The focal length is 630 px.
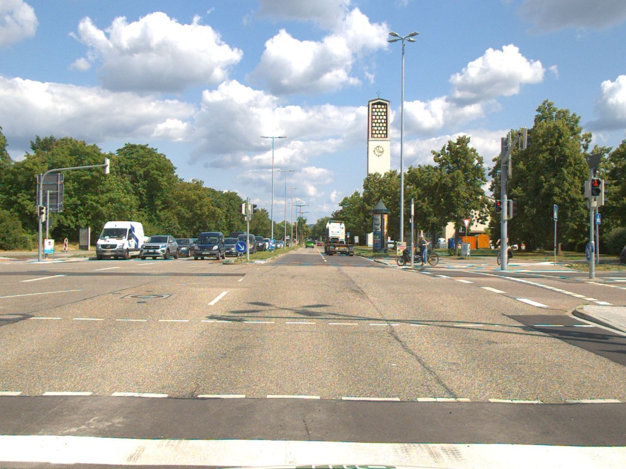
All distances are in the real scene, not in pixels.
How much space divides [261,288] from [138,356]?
8906 mm

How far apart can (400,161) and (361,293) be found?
27071mm

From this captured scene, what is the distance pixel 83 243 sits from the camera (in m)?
68.4

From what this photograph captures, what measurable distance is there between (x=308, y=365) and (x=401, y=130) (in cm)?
3540

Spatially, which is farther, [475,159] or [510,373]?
[475,159]

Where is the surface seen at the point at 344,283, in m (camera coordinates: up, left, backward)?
(-1.35, -0.91, -18.18)

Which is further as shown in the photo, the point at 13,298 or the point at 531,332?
the point at 13,298

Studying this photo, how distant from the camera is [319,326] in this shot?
33.1ft

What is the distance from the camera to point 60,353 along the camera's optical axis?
7658 mm

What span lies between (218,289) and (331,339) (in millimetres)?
7087

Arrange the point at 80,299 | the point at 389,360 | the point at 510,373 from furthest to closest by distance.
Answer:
the point at 80,299 > the point at 389,360 > the point at 510,373

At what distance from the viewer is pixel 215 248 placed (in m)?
39.8

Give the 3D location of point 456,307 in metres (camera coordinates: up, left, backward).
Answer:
(-1.40, -2.89, -12.78)

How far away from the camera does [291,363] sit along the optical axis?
7.49 meters

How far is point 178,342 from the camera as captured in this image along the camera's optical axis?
8392 mm

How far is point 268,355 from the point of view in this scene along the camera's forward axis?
7.73 metres

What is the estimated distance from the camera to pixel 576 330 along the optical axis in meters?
9.93

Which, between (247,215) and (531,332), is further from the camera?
(247,215)

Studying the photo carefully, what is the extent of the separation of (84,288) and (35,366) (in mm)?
9688

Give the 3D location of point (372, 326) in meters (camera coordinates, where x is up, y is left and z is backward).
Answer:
(-1.42, -0.97, -10.22)

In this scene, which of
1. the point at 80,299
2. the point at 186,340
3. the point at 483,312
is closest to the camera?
the point at 186,340

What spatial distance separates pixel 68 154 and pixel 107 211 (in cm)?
838

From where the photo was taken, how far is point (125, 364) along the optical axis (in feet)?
23.0
